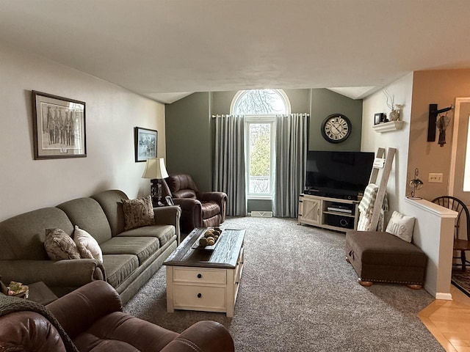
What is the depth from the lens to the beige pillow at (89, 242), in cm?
272.7
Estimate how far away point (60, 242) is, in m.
2.475
